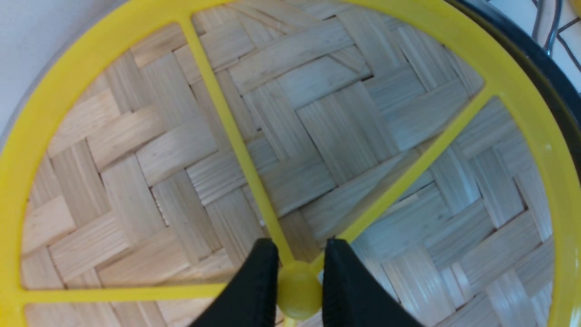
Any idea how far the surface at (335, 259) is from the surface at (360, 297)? Roughly 1.8 cm.
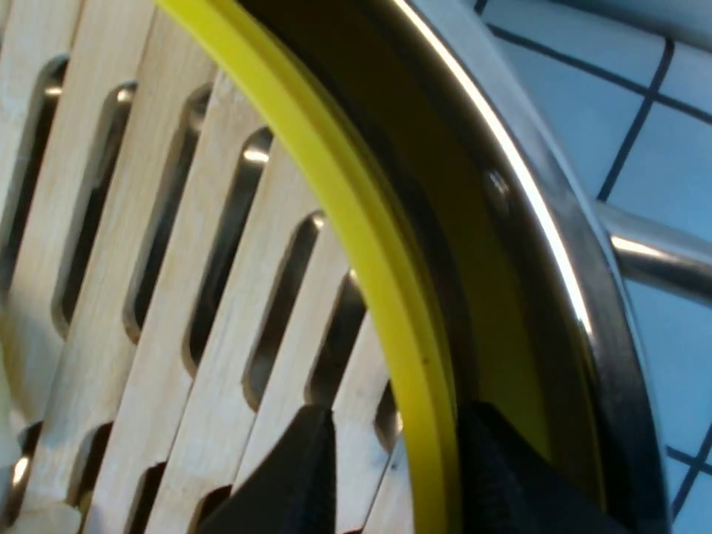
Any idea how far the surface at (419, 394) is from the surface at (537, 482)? Roughly 1.9 cm.
